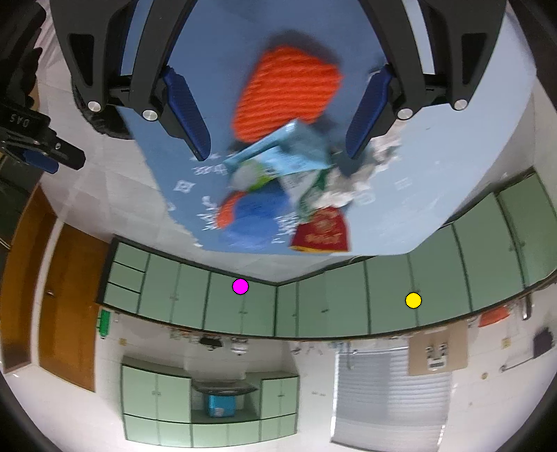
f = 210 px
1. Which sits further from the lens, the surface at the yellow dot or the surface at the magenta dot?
the surface at the magenta dot
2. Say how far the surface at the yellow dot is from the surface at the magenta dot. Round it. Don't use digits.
seventy-four inches
